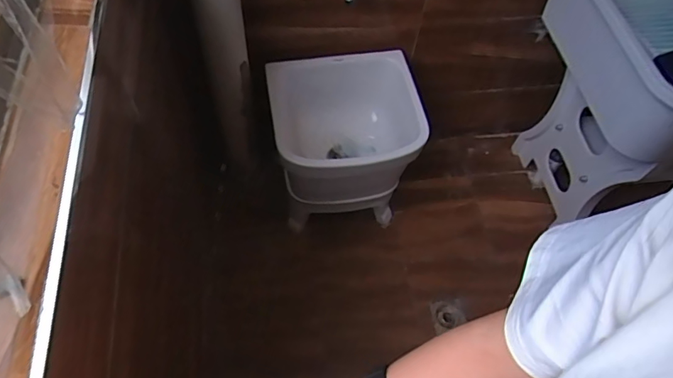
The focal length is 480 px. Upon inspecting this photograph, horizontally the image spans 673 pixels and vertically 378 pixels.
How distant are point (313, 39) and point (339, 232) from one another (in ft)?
2.087

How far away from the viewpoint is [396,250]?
162.7 cm

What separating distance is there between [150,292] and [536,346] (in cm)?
115.8

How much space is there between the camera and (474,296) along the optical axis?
1631 millimetres

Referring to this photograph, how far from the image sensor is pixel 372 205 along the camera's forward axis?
1.578m

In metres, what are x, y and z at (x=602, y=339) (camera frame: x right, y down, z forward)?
(0.171, 0.097, 0.319)

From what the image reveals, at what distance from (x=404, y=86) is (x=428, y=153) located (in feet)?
1.523

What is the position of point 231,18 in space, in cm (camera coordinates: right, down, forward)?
(-25.2, -40.9, 113.3)

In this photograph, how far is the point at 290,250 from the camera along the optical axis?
1570mm

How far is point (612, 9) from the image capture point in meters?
1.358

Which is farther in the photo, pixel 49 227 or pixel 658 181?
pixel 658 181

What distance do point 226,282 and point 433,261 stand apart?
69.2 centimetres

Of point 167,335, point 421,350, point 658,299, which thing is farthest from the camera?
point 167,335

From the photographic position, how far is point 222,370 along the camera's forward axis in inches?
52.81

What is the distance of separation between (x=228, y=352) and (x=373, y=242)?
0.587 m

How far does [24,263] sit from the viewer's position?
448 millimetres

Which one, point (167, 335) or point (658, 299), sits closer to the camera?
point (658, 299)

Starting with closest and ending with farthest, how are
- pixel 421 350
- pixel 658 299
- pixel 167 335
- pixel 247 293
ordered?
pixel 658 299, pixel 421 350, pixel 167 335, pixel 247 293

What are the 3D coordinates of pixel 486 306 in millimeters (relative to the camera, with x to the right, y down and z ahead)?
(500, 392, 1629)

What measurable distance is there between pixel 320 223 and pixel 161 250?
52.5 cm

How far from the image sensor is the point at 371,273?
1.568 meters

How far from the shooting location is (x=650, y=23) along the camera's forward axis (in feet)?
4.251
